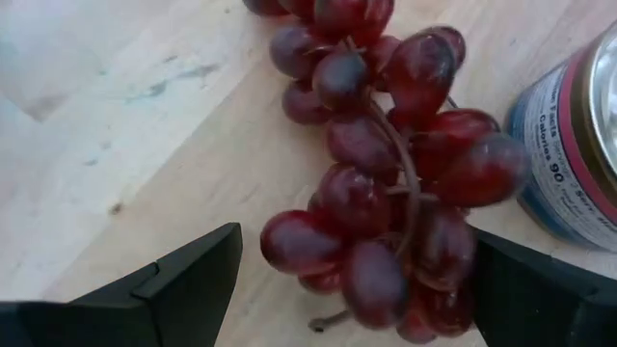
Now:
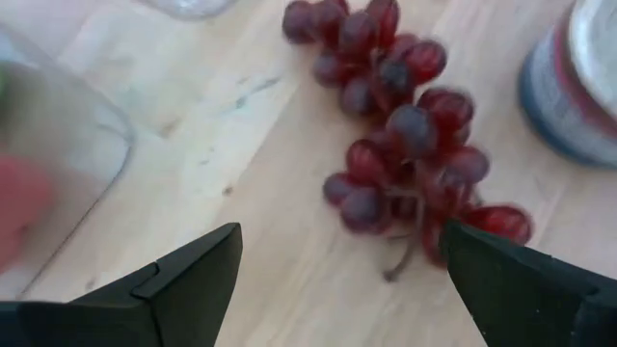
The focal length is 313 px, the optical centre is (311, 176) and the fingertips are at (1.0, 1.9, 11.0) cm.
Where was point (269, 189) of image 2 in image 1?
[177, 213]
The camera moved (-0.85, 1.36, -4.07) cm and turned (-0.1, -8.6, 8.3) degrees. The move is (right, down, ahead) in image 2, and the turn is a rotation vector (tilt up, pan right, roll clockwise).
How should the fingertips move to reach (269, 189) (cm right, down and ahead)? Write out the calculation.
In image 1: (177, 213)
Lens distortion: small
Without the rotation = (177, 213) rotated by (0.1, 8.6, -8.3) degrees = (236, 225)
Shift in y = 225 - 189 = 36 px
Pixels from centre = 225 - 176 = 49 px
Depth = (focal length · move down - pixels from centre · move ahead) / shift = (313 · 1.36 - 49 · (-4.07)) / 36 = (425.68 - (-199.43)) / 36 = 625.11 / 36 = 17.4 cm
Right of the camera = (x - centre x) · depth / focal length = (269 - 311) · 17.4 / 313 = -2.3 cm
Down from the camera = (y - centre y) · depth / focal length = (189 - 176) · 17.4 / 313 = 0.7 cm
Offset = (right, down, depth) - fingertips = (-2.3, 0.7, 17.4) - (1.0, 1.9, 11.0) = (-3.3, -1.2, 6.4) cm
Would the fingertips close on that exact spot? no
